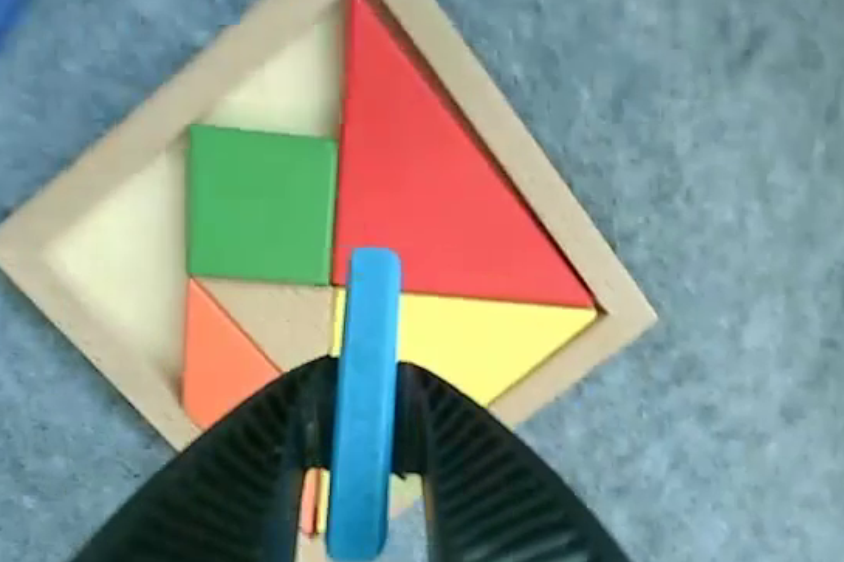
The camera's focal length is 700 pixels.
From where the picture was taken, the green square at column 262, row 205 is about 166 millimetres away.
Edge to edge, the green square at column 262, row 205 spans 35 millimetres.
The yellow triangle at column 497, row 338 and the tray at column 513, row 124 sit about 54 millimetres from each other.
